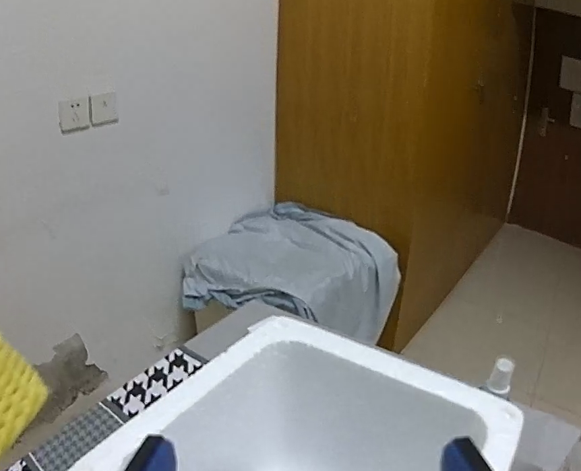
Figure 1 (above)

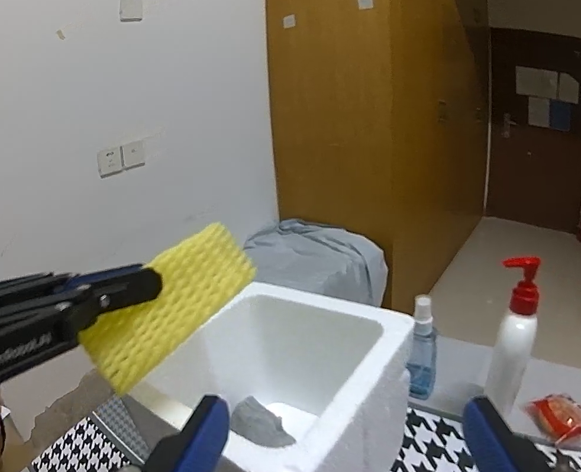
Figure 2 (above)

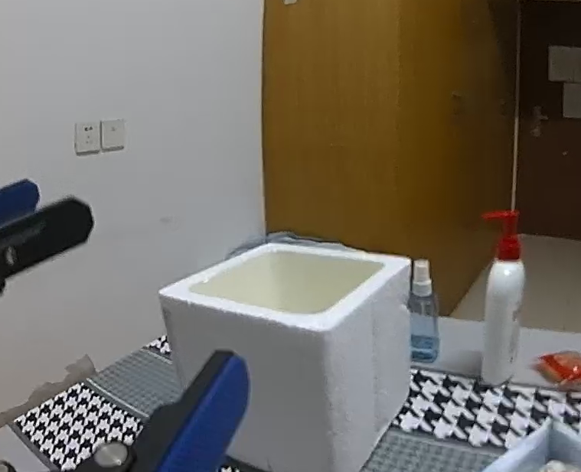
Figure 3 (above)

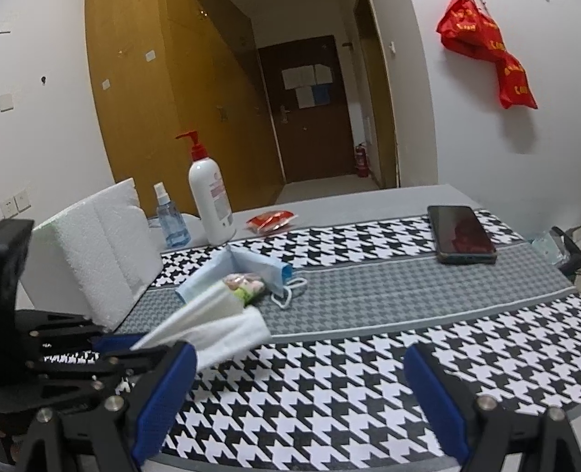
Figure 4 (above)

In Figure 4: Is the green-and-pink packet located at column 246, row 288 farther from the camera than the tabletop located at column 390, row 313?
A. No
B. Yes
B
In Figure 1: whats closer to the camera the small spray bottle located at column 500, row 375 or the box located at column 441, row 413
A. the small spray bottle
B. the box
B
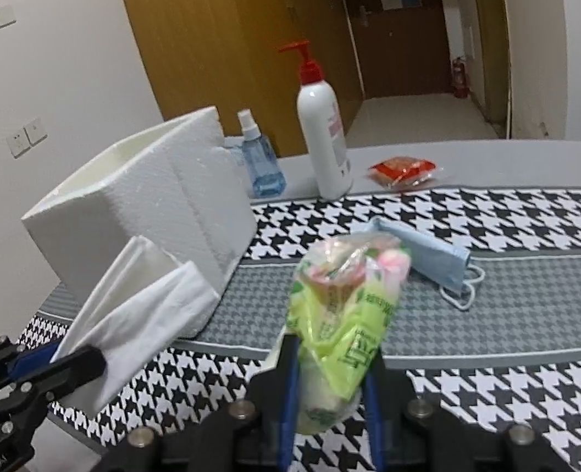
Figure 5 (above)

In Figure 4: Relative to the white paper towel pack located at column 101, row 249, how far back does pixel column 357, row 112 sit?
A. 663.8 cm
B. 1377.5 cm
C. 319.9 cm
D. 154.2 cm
C
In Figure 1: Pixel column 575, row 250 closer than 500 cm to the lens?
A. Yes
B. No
A
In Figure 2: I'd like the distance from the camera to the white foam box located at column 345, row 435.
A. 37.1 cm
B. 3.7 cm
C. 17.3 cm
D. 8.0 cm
C
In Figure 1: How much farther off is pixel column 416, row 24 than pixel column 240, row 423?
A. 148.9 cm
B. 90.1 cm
B
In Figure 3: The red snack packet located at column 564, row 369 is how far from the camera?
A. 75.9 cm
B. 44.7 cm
B
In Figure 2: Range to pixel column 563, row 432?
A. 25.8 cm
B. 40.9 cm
A
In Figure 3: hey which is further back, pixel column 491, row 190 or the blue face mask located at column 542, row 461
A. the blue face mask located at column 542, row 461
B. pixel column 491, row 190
B
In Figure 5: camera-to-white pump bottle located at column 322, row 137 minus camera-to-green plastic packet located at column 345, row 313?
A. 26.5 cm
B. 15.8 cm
A
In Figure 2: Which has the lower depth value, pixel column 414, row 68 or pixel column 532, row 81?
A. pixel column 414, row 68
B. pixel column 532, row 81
A
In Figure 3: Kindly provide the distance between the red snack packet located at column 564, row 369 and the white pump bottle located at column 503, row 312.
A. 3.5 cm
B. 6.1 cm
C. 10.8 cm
C
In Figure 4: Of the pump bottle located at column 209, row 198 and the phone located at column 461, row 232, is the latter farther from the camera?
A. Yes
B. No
B
